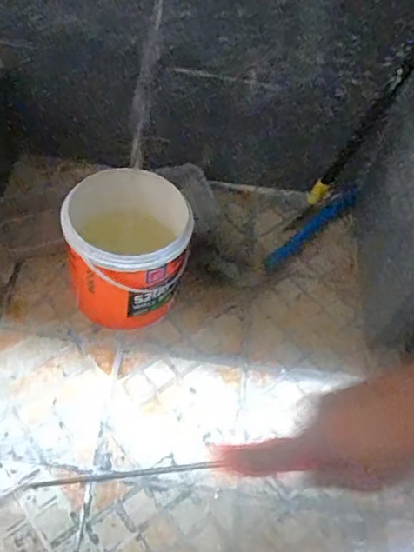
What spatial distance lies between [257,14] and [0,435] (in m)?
0.758

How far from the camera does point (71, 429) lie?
765 mm

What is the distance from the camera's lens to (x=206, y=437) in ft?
2.617

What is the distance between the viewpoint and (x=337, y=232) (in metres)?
1.065

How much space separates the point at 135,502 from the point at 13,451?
7.22 inches

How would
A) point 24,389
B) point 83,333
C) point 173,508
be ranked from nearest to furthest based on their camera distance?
1. point 173,508
2. point 24,389
3. point 83,333

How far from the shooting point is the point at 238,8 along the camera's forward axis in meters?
0.870

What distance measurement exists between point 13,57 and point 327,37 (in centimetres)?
55.3

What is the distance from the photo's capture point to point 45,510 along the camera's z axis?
69.1cm

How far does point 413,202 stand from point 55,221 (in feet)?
1.982

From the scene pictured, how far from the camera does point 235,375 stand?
0.866 meters

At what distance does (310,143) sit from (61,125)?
1.567 feet

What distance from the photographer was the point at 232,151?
1.065 meters

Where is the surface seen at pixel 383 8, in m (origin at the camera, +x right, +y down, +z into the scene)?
(0.281, -0.428, 0.894)

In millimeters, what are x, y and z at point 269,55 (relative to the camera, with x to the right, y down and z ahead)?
(104, -375, 937)

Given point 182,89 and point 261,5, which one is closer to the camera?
point 261,5

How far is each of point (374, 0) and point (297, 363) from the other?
0.592 metres

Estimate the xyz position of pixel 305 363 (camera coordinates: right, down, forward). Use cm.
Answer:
(15.9, 14.3, 89.5)

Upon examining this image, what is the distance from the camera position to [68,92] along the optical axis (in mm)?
995

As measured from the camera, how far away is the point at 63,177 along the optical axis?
1.015m

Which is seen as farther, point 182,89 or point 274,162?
point 274,162

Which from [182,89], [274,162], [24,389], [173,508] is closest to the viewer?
[173,508]

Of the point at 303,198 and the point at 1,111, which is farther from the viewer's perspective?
the point at 303,198
